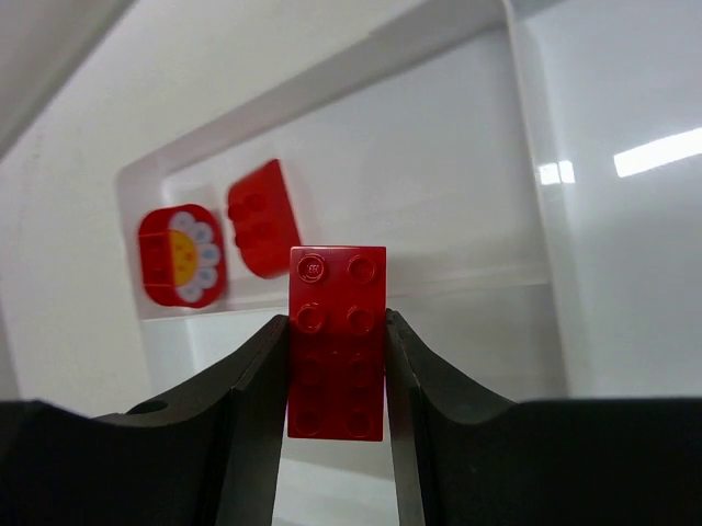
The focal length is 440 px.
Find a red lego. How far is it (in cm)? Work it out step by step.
Pixel: (337, 282)
Edge pixels: (335, 439), (338, 246)
Size in the image = √((338 - 335)² + (439 - 246)²) = 193 px
True size ≈ 6.1 cm
Depth = focal length · true size / size in the image = 440 · 6.1 / 193 = 13.9 cm
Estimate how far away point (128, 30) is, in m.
0.322
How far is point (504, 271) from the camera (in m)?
0.179
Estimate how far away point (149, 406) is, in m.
0.074
